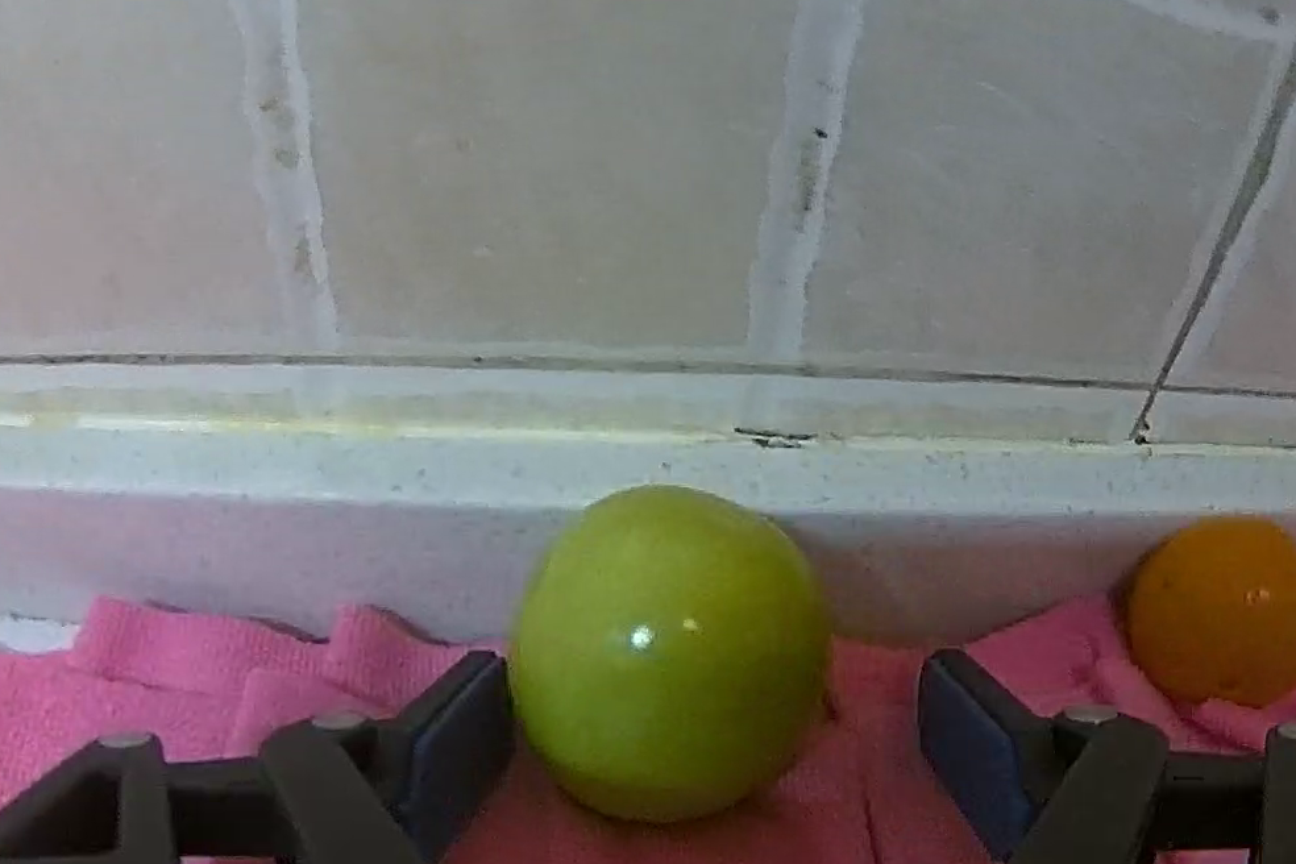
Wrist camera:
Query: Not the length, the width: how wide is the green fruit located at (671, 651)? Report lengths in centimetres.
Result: 4.5 cm
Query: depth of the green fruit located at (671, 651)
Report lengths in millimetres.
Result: 124 mm
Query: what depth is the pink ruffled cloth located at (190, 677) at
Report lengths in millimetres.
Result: 136 mm
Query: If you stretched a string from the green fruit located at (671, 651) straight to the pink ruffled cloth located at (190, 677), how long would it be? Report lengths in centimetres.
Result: 7.9 cm
